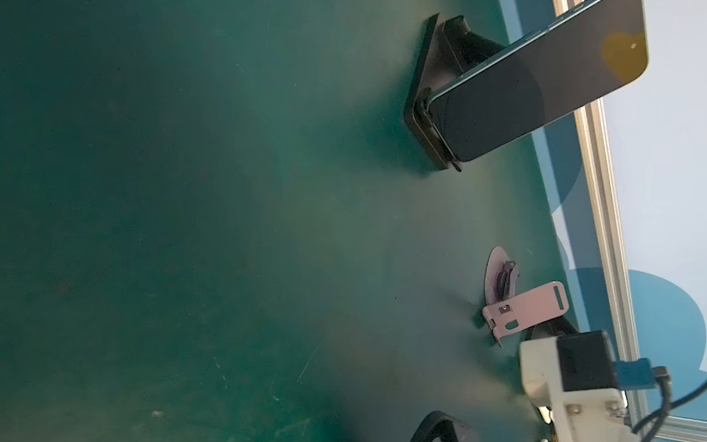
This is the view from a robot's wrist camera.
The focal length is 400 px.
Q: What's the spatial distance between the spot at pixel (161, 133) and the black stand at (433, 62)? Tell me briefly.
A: roughly 23.7 centimeters
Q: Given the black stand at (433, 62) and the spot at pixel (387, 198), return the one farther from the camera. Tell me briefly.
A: The black stand at (433, 62), by depth.
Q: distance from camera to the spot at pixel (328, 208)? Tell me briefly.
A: That's 24.6 centimeters.
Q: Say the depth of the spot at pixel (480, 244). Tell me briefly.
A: About 39.9 centimeters from the camera.
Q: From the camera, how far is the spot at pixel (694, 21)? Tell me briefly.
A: It's about 43.5 centimeters away.
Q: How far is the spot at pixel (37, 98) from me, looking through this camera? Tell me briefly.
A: Estimated at 15.1 centimeters.
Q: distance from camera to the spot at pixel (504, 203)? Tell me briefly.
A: Estimated at 45.6 centimeters.
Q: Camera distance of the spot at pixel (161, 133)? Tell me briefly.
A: The depth is 18.0 centimeters.
